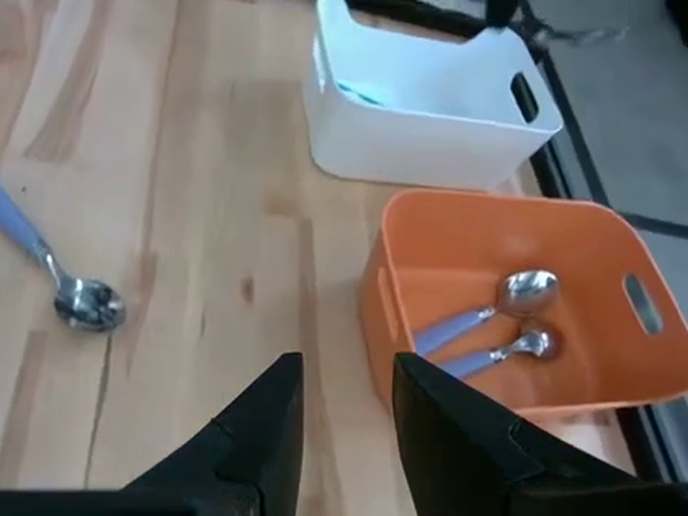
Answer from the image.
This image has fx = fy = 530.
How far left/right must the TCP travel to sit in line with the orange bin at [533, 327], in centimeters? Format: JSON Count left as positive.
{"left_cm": -15.4}
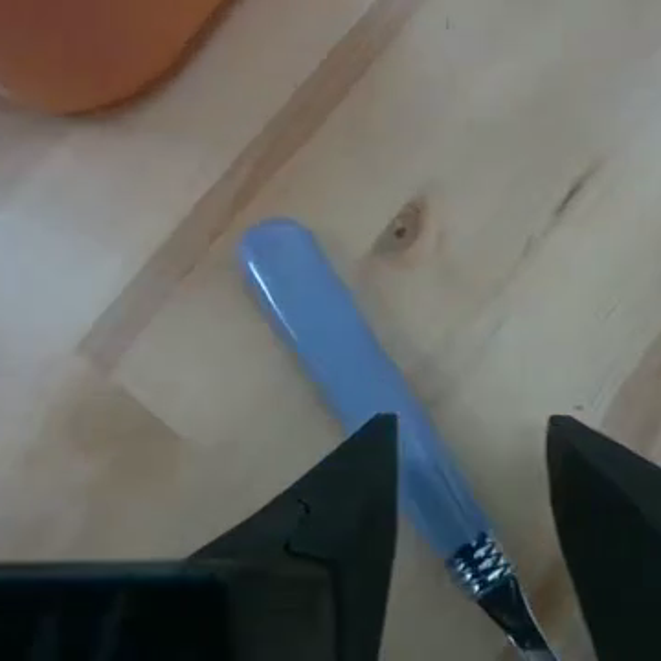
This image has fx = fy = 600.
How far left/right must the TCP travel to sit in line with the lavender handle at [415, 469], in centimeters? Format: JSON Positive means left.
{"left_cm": 1.1}
